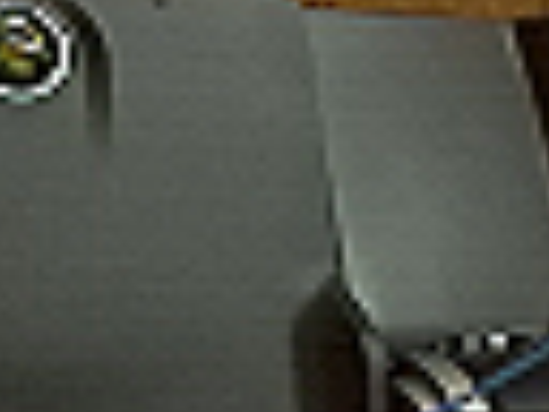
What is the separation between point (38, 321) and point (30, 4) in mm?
180

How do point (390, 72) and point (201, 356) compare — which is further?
point (390, 72)

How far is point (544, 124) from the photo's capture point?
0.57 m

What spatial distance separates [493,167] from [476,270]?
0.08m

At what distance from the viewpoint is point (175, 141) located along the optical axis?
0.46 metres

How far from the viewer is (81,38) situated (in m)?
0.46

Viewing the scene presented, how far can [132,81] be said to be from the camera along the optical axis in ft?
1.52

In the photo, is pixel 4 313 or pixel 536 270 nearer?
pixel 4 313

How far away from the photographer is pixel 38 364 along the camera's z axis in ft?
1.32

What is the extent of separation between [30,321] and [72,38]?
164 millimetres

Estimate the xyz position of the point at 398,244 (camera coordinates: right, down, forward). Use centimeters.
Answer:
(8.1, 2.6, 50.6)

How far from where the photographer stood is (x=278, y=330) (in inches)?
17.02

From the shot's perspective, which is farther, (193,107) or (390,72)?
(390,72)

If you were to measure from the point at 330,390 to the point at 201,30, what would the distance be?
0.756ft

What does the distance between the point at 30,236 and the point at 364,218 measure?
20.9cm

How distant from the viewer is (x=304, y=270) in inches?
17.66

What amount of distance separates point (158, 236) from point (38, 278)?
68 millimetres

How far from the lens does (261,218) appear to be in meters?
0.46

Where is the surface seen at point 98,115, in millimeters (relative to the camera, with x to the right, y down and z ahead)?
(-100, -50, 450)

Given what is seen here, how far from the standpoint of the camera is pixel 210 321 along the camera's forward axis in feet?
1.40

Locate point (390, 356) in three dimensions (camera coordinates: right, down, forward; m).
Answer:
(0.061, 0.080, 0.406)
